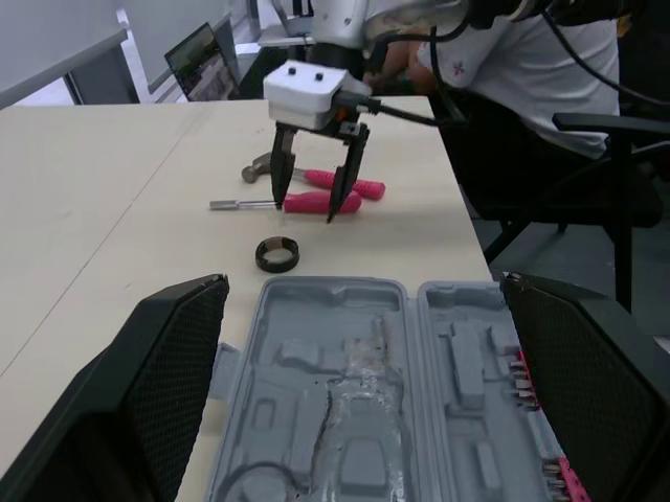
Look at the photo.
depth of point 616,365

6.3 centimetres.

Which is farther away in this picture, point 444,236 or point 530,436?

Point 444,236.

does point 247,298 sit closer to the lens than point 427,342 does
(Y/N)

N.

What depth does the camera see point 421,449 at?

24.1 centimetres.

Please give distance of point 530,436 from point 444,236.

21.6 centimetres.

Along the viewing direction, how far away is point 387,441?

25.0 centimetres.

